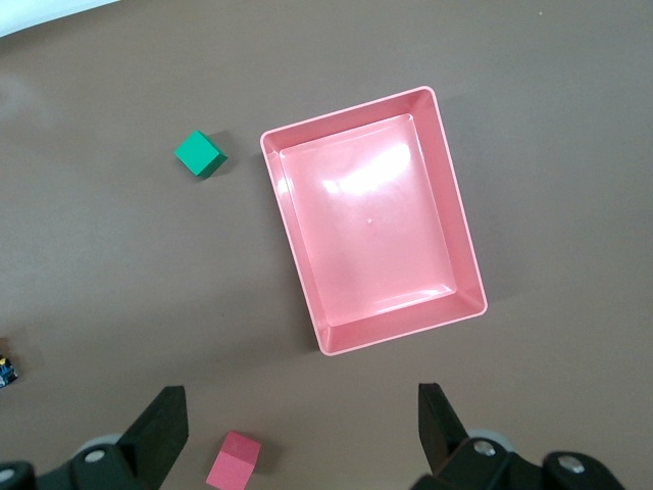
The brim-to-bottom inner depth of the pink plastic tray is 8.9 centimetres.
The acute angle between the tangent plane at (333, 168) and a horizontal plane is 1°.
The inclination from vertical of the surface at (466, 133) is 90°.
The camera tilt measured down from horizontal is 84°.
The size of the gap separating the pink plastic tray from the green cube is 7.2 centimetres.
